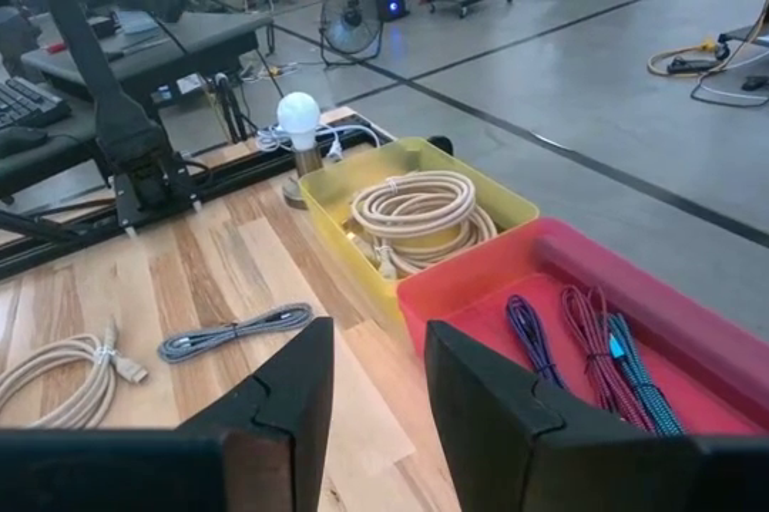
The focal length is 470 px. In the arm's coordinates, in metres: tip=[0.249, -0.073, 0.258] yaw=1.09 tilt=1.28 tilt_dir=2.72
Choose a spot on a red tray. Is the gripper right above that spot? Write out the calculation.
Red tray: pixel (721, 371)
Where the gripper would land: below the picture
Offset right in the picture ≈ 0.237 m
Offset up in the picture ≈ 0.151 m
Picture right, in the arm's axes = (cos(yaw), sin(yaw)) = (cos(1.09), sin(1.09)) = (0.462, 0.887)
Picture up, in the arm's axes = (-sin(yaw), cos(yaw)) = (-0.887, 0.462)
Move = offset right × picture right + offset up × picture up = 0.237 × (0.462, 0.887) + 0.151 × (-0.887, 0.462) = (-0.024, 0.280) m
Goal = tip + move = (0.249, -0.073) + (-0.024, 0.280) = (0.225, 0.207) m
Length of the move = √((-0.024)² + 0.280²) = 0.281 m
Lined up (within 0.02 m)? 0.281 ≥ 0.02, so no
